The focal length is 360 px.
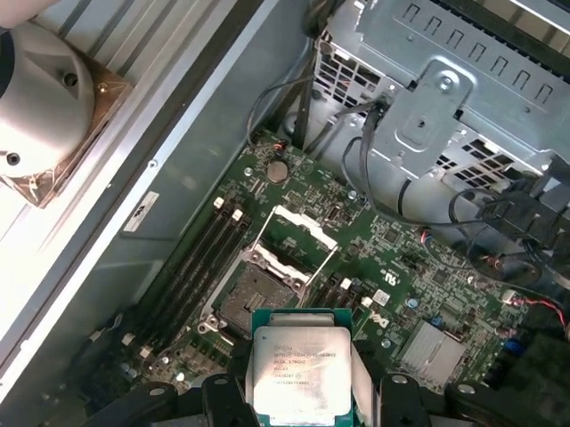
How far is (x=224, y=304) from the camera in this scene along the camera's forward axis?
32.6 centimetres

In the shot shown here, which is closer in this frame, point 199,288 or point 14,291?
point 199,288

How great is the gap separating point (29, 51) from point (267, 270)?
277 millimetres

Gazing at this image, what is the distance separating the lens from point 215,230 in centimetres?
33.2

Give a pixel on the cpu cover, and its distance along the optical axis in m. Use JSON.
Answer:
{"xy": [307, 222], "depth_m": 0.332}

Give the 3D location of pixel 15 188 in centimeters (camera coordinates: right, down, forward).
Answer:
(-27.1, -3.0, 35.5)

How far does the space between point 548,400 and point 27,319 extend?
341 mm

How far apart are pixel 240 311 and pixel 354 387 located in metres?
0.197

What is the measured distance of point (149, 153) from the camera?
0.189 metres

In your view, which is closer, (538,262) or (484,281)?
(538,262)

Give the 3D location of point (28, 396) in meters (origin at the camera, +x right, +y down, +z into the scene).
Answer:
(-0.173, 0.122, 0.237)

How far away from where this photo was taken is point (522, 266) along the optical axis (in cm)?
31.9

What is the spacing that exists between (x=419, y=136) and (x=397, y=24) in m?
0.087

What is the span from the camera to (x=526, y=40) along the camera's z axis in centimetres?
25.7

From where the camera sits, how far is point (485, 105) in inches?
10.06

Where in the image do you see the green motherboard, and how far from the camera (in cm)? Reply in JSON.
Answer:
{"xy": [428, 293], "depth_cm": 32.6}

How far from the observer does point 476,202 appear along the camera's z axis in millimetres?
347

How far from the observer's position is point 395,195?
0.345 meters

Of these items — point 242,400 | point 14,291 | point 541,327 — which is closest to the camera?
point 242,400
